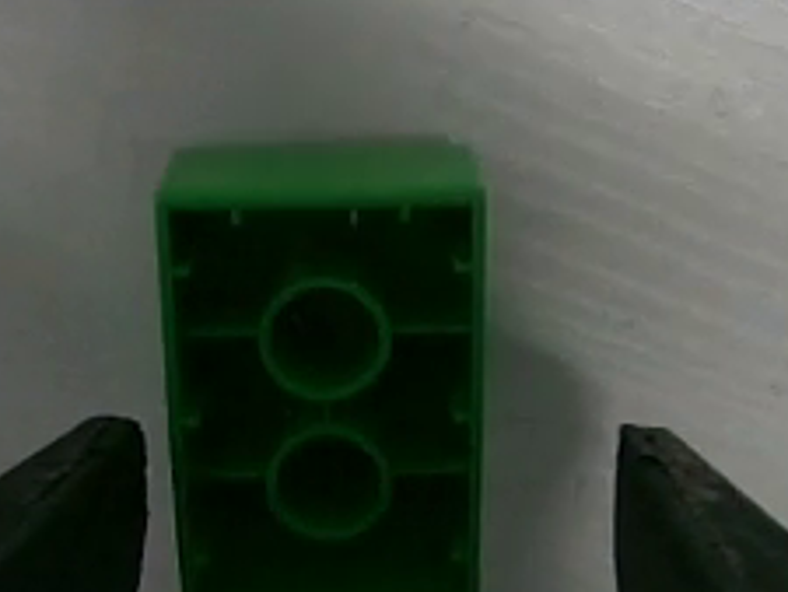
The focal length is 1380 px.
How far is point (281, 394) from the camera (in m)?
0.141
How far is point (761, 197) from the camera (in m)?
0.157
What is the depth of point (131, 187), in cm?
15.3
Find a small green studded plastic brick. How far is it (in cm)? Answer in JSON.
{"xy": [320, 260], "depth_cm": 13.6}
